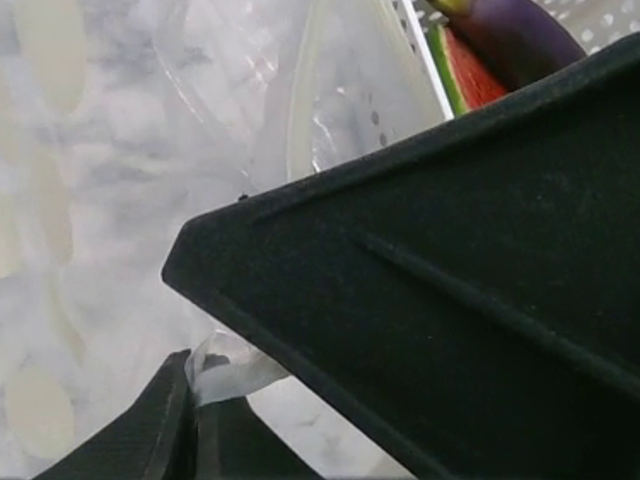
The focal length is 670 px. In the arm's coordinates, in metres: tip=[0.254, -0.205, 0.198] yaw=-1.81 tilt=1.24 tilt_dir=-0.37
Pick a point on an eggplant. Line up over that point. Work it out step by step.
Eggplant: at (514, 24)
Spot straight below the gripper: (198, 369)
Gap right in the picture ≈ 0.222 m
Gap up in the picture ≈ 0.238 m
Picture right, in the arm's axes = (cos(yaw), sin(yaw)) = (cos(-1.81), sin(-1.81)) = (-0.237, -0.972)
Picture up, in the arm's axes = (-sin(yaw), cos(yaw)) = (0.972, -0.237)
Move = gap right × picture right + gap up × picture up = 0.222 × (-0.237, -0.972) + 0.238 × (0.972, -0.237) = (0.179, -0.272) m
Target = tip + move = (0.254, -0.205) + (0.179, -0.272) = (0.433, -0.477) m
Distance to move = √(0.179² + (-0.272)²) = 0.326 m
Lined up before moving (within 0.02 m)? 0.326 ≥ 0.02, so no
